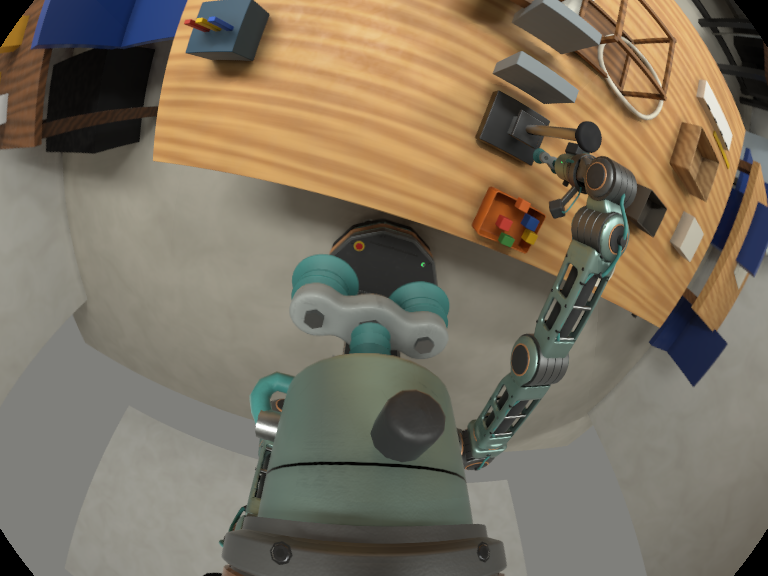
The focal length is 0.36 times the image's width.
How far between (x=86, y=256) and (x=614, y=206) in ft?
10.68

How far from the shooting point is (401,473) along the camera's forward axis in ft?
0.14

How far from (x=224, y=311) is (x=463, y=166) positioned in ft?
5.96

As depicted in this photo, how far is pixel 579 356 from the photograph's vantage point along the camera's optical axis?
2056 millimetres

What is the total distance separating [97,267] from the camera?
147.6 centimetres

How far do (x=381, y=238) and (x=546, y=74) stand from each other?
0.94 metres

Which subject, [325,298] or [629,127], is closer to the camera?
[325,298]

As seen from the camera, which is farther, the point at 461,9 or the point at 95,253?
the point at 95,253

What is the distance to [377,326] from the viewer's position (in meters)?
0.10

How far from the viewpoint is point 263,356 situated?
6.416 ft

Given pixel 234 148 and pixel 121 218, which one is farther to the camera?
pixel 121 218

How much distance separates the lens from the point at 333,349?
1.90m

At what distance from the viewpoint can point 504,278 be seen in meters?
1.59

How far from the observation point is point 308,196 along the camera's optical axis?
4.324 ft

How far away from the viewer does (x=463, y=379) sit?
2116mm

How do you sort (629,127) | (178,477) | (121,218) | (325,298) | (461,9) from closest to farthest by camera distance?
(325,298), (461,9), (629,127), (121,218), (178,477)

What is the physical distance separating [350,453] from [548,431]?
411.8 cm

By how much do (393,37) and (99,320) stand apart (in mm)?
3568

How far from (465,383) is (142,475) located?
14.965 feet

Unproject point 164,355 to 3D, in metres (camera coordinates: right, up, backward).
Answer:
(-2.160, -0.664, -2.023)

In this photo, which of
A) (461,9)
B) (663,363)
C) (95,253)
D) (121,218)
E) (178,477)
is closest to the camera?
(461,9)

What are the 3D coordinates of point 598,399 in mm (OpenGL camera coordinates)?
(2806, -1458, -2587)

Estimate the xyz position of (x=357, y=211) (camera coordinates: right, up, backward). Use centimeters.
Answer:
(-13.7, 39.5, -137.0)
